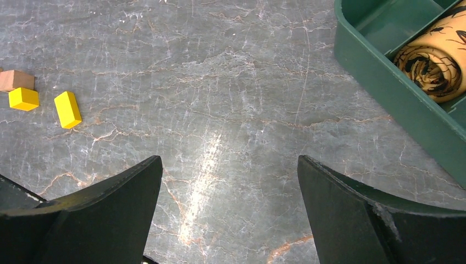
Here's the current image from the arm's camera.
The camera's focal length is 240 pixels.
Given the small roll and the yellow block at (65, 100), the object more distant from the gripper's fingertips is the yellow block.
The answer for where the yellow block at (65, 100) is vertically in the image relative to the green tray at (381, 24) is down.
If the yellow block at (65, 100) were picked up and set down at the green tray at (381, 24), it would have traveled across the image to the right.
